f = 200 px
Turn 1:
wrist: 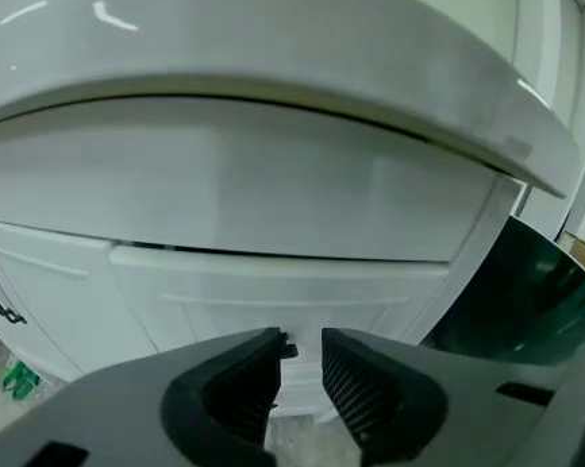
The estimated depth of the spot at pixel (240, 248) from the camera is 130 mm.
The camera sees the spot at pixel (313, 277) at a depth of 145 mm.
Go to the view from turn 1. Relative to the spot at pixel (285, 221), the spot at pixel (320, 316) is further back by 55 mm.
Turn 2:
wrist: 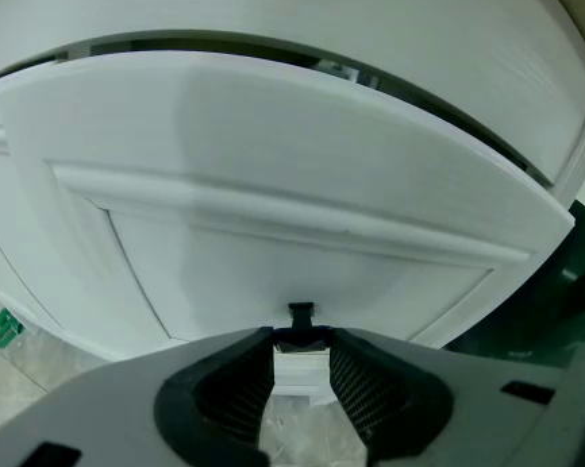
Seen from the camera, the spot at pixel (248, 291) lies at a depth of 125 mm.
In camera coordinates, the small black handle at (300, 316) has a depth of 125 mm.
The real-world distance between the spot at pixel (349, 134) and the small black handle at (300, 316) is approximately 107 mm.
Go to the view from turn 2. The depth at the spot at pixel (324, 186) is 87 mm.
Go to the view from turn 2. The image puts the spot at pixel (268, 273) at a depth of 116 mm.
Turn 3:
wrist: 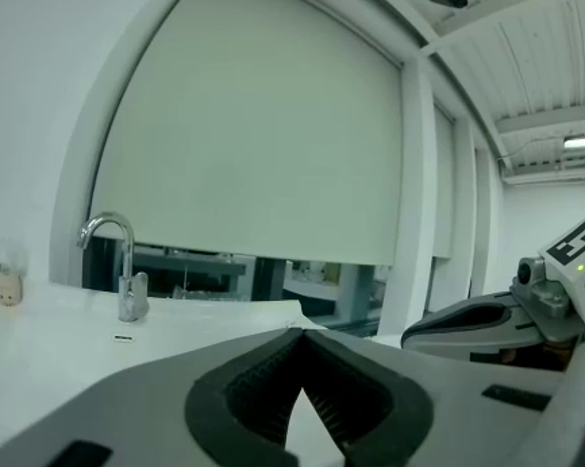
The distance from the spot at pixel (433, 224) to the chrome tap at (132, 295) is 1542 mm.
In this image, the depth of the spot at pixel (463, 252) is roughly 1598 mm.
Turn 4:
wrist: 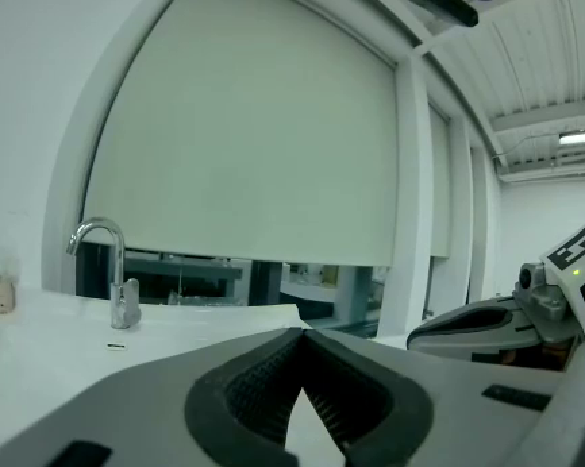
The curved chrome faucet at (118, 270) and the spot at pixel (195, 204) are 368 mm apart.
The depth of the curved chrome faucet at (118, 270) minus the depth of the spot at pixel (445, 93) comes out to -1060 mm.
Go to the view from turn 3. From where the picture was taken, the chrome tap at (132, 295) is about 385 mm away.
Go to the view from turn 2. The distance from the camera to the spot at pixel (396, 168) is 80 mm.
